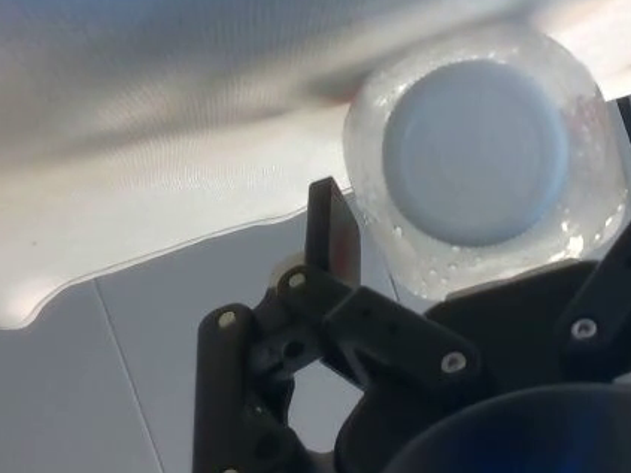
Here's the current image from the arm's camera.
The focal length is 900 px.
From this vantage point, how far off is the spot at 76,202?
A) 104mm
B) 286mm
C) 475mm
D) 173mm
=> B
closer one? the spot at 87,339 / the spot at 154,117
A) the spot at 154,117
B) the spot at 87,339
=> A
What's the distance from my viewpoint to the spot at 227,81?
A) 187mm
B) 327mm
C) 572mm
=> A
